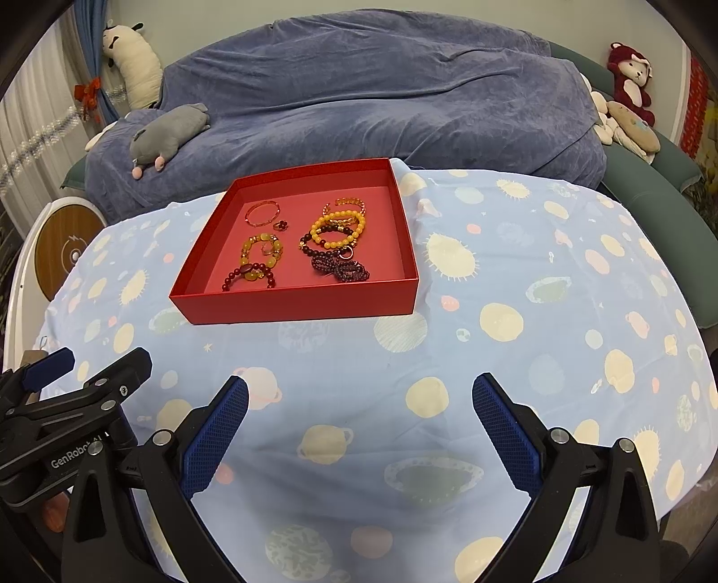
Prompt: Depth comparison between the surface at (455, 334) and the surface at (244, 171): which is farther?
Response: Probably the surface at (244, 171).

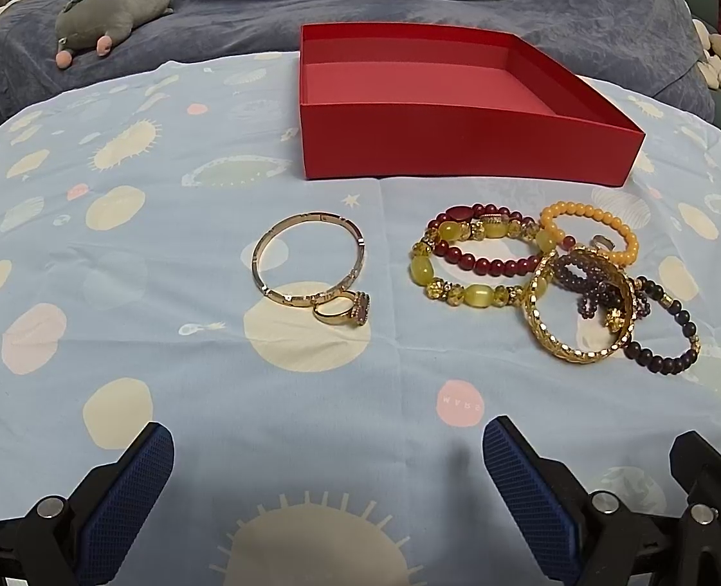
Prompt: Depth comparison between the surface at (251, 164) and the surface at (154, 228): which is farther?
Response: Probably the surface at (251, 164).

